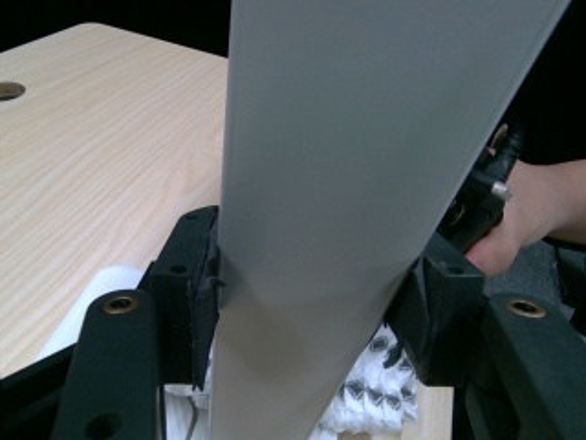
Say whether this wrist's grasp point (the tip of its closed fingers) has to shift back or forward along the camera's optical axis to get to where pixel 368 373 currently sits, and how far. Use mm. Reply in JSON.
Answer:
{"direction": "forward", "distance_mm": 118}

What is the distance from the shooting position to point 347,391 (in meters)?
0.228

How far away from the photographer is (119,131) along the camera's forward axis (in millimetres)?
409

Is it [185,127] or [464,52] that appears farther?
[185,127]

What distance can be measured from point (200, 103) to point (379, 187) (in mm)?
444

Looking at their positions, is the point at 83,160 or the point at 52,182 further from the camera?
the point at 83,160

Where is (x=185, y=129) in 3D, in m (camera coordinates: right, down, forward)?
(-0.118, -0.100, 0.430)

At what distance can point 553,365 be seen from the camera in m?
0.059

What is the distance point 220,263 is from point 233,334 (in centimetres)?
2.5

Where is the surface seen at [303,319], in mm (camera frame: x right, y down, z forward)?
(2, 23, 93)

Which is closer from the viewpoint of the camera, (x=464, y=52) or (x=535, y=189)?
(x=464, y=52)

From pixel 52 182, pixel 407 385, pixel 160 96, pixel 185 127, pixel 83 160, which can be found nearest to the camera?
pixel 407 385

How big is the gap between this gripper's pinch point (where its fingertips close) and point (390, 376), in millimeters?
155

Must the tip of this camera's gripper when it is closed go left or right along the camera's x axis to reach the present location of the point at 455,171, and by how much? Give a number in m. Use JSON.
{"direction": "right", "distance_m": 0.027}

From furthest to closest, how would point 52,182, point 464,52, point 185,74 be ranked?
1. point 185,74
2. point 52,182
3. point 464,52

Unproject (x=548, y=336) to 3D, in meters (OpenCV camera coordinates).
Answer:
(0.040, 0.018, 0.066)

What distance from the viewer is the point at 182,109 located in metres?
0.459

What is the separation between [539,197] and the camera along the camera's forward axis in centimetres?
24.7

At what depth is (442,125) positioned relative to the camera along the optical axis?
0.064 metres

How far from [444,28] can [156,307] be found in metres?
0.066

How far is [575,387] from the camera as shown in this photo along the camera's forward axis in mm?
55

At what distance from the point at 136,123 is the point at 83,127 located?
5.4 centimetres

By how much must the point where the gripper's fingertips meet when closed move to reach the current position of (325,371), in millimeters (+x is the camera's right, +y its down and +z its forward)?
(8, 36, 1)

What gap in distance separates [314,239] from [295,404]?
0.081m

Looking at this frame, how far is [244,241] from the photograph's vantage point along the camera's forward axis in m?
0.084

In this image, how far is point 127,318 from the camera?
0.065 metres

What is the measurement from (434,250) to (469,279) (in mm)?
13
